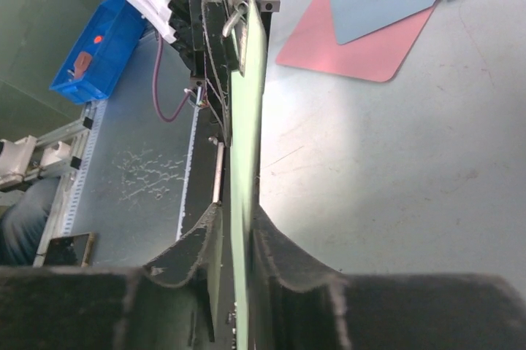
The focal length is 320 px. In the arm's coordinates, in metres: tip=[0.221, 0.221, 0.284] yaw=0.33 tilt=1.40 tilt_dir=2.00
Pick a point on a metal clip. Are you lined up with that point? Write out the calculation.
Metal clip: at (226, 34)
Going straight down, the gripper lands at: (362, 285)
Error right in the picture ~ -0.029 m
Error up in the picture ~ 0.176 m
Picture right, in the arm's axes = (cos(yaw), sin(yaw)) = (cos(0.33), sin(0.33)) = (0.946, 0.324)
Picture up, in the arm's axes = (-sin(yaw), cos(yaw)) = (-0.324, 0.946)
Move = error right * picture right + error up * picture up = -0.029 * (0.946, 0.324) + 0.176 * (-0.324, 0.946) = (-0.084, 0.157) m
Target = tip + move = (0.221, 0.221) + (-0.084, 0.157) = (0.137, 0.378) m
Distance to move = sqrt((-0.084)**2 + 0.157**2) = 0.178 m
Lined up (within 0.02 m)? 0.178 >= 0.02, so no
